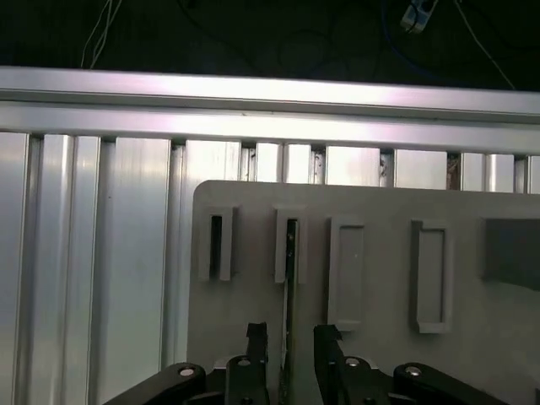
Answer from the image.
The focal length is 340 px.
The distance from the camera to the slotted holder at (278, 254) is 172mm.
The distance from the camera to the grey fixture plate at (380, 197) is 182mm.
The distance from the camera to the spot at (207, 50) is 1024mm.
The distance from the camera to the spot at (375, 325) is 180mm.
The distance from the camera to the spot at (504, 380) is 181mm.
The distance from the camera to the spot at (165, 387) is 95mm.
